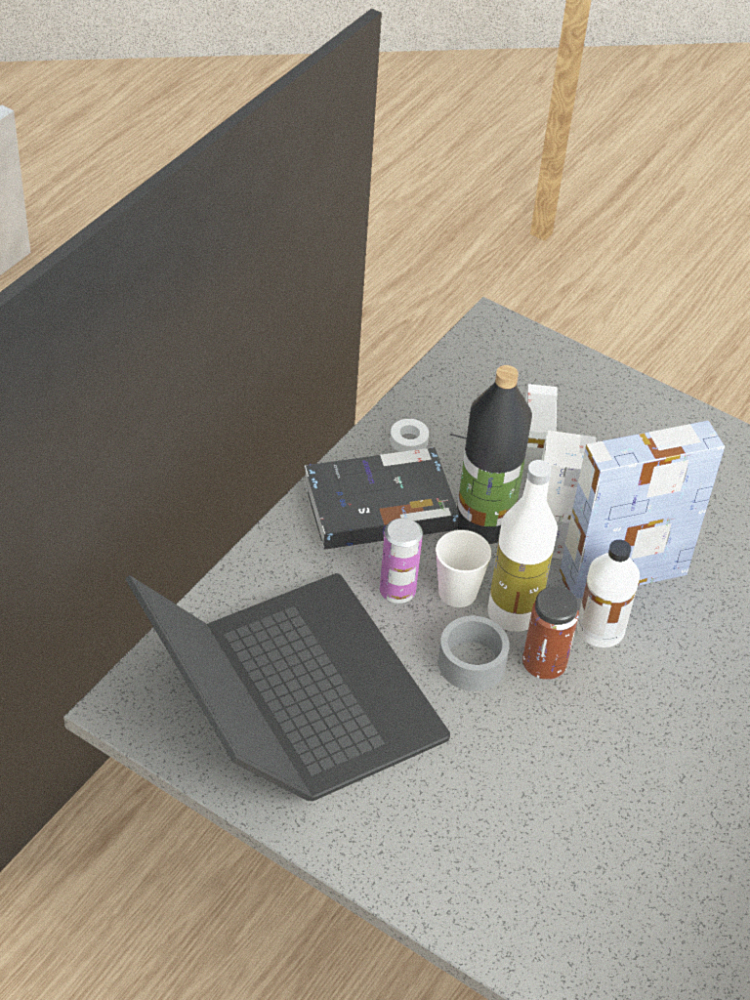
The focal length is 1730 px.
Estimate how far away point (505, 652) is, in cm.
238.7
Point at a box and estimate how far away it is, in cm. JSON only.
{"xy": [643, 501], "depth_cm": 239.4}
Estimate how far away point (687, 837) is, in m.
2.26
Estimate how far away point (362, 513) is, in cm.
256.2
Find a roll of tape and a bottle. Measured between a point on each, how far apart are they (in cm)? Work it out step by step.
Roll of tape: pixel (479, 635), depth ≈ 244.2 cm
Bottle: pixel (608, 596), depth ≈ 237.9 cm
Gap across the image ≈ 18.4 cm
Depth gap = 244.2 − 237.9 = 6.3 cm
Total distance = √(gap across the image² + depth gap²) = √(18.4² + 6.3²) = 19.4 cm
